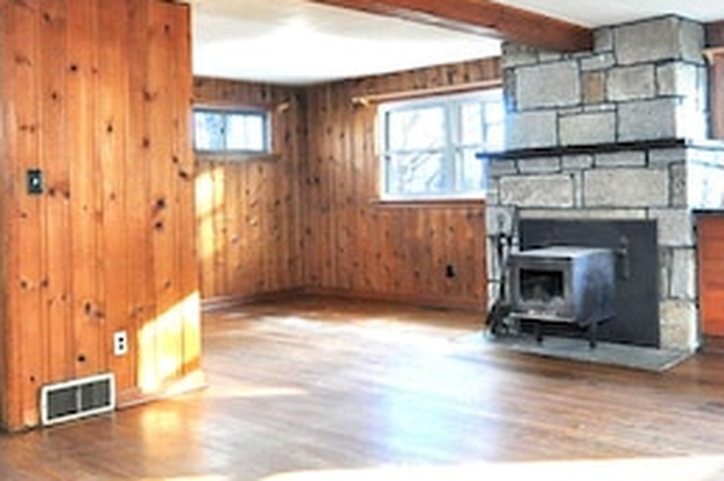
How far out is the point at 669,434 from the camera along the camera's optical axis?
366cm

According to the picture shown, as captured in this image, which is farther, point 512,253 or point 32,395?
point 512,253

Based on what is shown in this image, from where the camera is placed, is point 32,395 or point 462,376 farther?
point 462,376

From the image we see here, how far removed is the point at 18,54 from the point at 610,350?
3975 mm

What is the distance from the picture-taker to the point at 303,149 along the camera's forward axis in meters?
8.79

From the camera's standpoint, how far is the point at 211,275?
8.04m

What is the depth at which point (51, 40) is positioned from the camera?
3.95 metres

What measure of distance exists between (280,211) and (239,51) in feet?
8.56

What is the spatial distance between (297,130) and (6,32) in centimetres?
506

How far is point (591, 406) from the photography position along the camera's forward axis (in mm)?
4137

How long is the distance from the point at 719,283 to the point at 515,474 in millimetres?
2717

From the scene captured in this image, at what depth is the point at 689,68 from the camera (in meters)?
5.43

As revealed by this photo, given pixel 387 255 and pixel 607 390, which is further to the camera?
pixel 387 255

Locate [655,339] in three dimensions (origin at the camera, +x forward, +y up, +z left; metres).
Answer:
(5.44, -0.63, -1.92)

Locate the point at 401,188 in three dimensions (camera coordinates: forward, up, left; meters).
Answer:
(8.16, 0.55, -0.39)

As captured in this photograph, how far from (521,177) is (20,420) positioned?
374 cm

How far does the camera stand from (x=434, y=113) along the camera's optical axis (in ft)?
25.8

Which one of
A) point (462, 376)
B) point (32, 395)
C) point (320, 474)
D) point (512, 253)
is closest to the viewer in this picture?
point (320, 474)

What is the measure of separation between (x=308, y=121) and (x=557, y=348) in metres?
4.25

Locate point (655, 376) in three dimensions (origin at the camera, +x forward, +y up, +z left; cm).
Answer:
(474, -75, -167)

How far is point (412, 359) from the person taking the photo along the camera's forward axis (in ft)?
17.7

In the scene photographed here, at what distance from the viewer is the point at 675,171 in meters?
5.29

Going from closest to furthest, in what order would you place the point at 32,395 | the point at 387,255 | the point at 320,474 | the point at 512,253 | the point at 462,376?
the point at 320,474 → the point at 32,395 → the point at 462,376 → the point at 512,253 → the point at 387,255
